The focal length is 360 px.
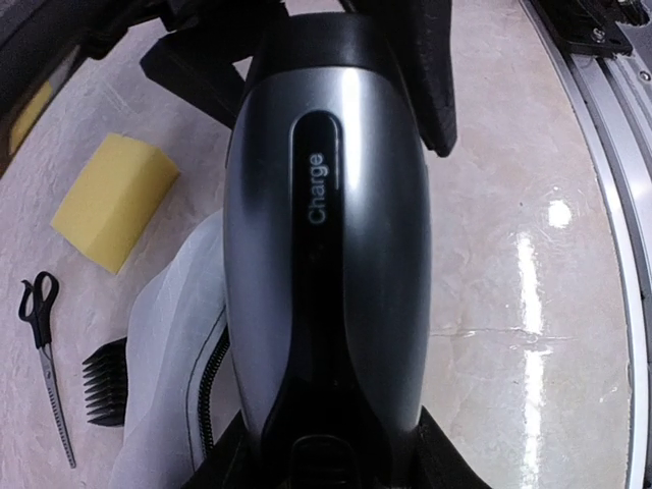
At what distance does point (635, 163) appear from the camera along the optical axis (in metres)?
0.155

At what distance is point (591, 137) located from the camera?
6.66 inches

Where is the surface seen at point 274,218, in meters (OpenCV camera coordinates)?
(-0.008, -0.004, 0.055)

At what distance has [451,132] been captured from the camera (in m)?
0.095

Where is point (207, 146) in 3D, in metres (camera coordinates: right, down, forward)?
(-0.083, -0.069, 0.235)

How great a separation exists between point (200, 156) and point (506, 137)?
0.646 feet

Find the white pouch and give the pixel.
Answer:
(163, 336)

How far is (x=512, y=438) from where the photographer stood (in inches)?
4.92

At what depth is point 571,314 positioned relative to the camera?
139 mm

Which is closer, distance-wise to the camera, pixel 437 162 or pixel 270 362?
pixel 270 362

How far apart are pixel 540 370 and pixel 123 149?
27.6 centimetres

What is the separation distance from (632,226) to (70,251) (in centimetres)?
37.6

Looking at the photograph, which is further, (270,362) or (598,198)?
(598,198)

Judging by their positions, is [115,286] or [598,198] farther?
[115,286]

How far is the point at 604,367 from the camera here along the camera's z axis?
124 mm

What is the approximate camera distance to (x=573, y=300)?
0.462ft

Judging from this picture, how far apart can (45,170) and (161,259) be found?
0.240 metres

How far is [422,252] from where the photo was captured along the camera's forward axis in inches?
2.40
